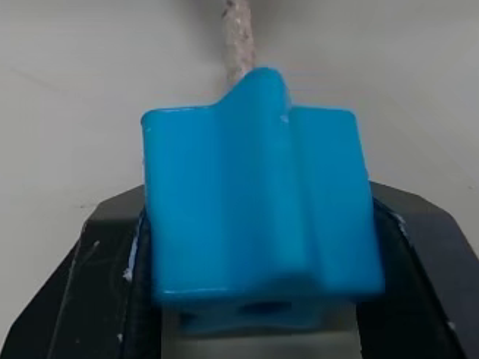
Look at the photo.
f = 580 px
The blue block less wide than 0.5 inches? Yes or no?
No.
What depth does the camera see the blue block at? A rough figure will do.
About 3 inches.
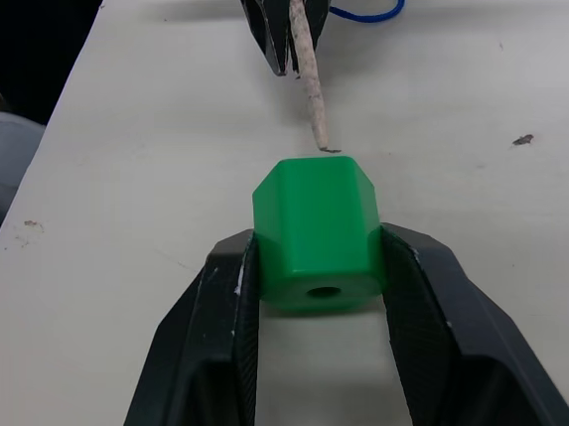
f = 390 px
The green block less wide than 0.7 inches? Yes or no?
No.
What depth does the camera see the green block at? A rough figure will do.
About 3 inches.
